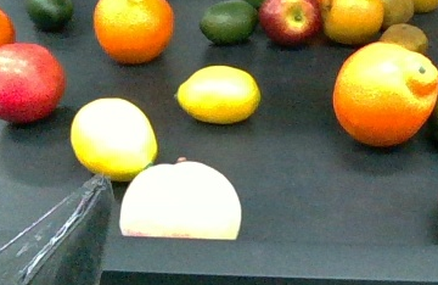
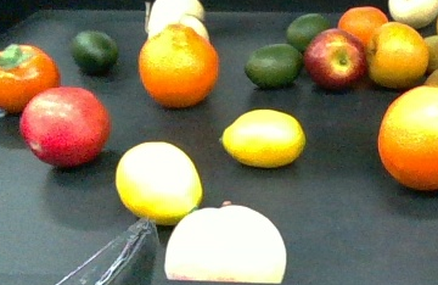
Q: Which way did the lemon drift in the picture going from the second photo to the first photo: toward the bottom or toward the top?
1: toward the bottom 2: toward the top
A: 2
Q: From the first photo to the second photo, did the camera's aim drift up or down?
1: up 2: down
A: 1
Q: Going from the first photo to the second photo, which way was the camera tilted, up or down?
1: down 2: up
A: 2
